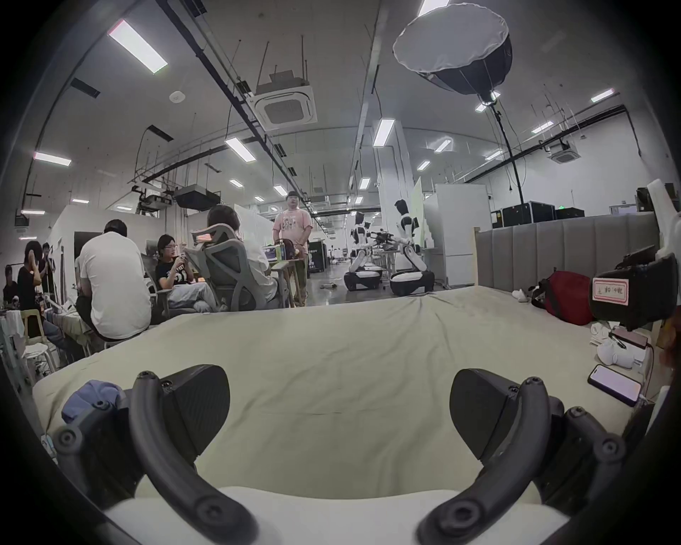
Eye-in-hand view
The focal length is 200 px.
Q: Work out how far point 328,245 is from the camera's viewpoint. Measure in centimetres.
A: about 733 cm
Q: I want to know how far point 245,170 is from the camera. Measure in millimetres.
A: about 6091 mm
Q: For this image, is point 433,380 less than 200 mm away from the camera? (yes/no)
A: no
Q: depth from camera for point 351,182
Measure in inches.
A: about 280 in
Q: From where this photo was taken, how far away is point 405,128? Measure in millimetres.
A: about 5537 mm
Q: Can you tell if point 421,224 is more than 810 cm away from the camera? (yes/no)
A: no
